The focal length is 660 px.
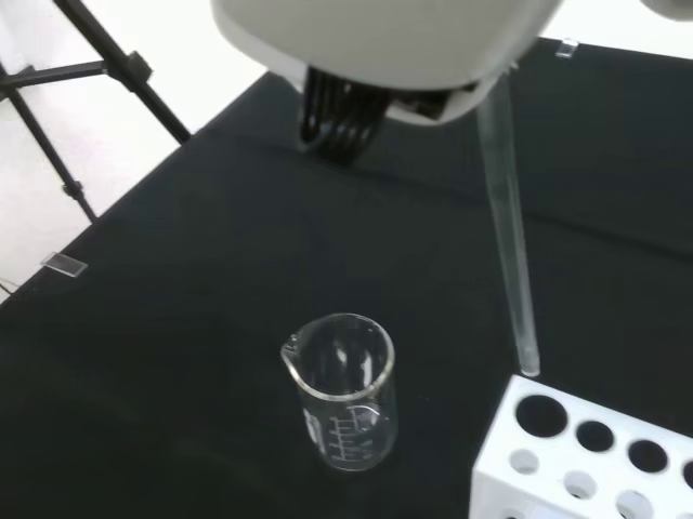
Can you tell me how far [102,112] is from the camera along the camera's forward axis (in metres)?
2.238

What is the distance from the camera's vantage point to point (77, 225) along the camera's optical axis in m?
1.874

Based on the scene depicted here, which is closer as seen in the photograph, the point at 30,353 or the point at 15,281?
the point at 30,353

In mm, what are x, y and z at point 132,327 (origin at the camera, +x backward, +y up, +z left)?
(-589, -59, 192)

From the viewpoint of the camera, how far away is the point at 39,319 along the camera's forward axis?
23.88 inches

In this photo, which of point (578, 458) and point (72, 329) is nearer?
point (578, 458)

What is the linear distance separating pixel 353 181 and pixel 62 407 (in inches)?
14.04

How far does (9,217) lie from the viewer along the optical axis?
1919 mm

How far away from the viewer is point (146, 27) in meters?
1.870

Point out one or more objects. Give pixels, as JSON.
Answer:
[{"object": "beaker", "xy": [344, 388]}, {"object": "rod", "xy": [509, 243]}]

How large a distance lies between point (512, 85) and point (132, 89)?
457mm

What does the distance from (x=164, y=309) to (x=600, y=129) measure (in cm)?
50.3

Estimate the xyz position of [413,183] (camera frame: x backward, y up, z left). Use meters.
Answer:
(-0.699, 0.082, -0.067)

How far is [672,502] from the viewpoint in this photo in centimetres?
35.0

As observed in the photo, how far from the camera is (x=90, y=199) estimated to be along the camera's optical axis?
1.916 m

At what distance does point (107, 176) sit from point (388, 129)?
56.71 inches

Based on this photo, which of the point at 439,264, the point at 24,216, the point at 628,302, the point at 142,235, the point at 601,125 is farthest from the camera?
the point at 24,216

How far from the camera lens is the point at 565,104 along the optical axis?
77.7 cm
